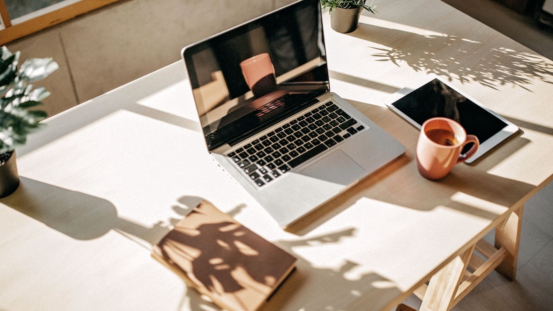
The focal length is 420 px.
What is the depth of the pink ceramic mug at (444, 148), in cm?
92.7
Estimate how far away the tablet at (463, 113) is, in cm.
109.8
